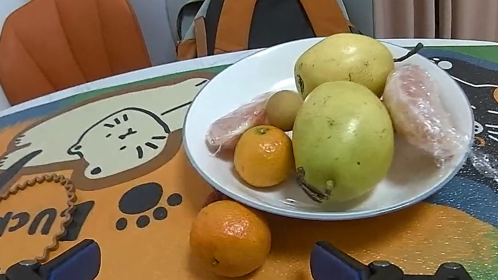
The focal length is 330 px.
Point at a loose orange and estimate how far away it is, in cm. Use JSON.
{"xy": [230, 239], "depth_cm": 15.7}
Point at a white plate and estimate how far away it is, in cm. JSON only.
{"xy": [428, 190], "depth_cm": 13.3}
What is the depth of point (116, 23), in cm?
86.3
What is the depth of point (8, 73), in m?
0.854
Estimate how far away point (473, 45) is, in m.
0.277
